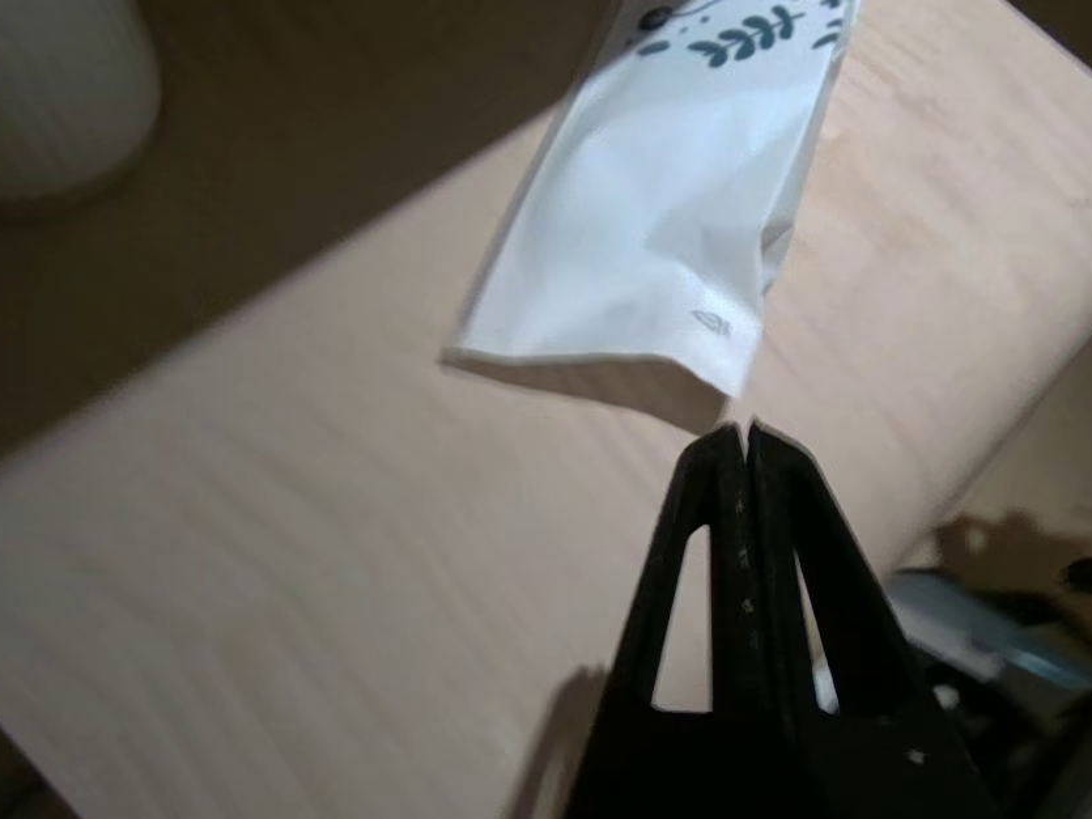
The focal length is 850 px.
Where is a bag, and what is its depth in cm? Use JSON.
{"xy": [646, 237], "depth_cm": 29.9}
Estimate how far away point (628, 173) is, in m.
0.307
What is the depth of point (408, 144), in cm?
29.2
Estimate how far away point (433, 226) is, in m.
0.283
